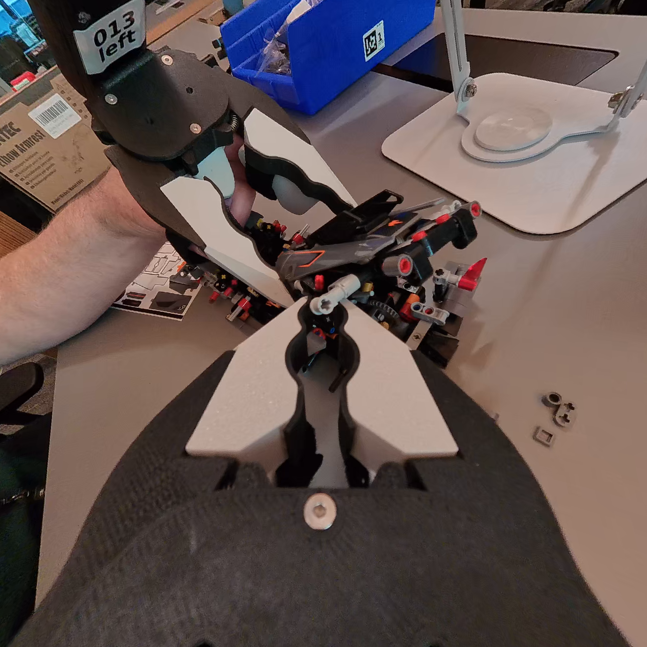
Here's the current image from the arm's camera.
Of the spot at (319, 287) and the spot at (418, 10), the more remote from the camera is the spot at (418, 10).
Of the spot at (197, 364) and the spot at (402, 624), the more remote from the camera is the spot at (197, 364).
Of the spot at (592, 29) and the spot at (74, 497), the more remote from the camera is the spot at (592, 29).
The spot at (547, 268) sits 196 mm from the camera.
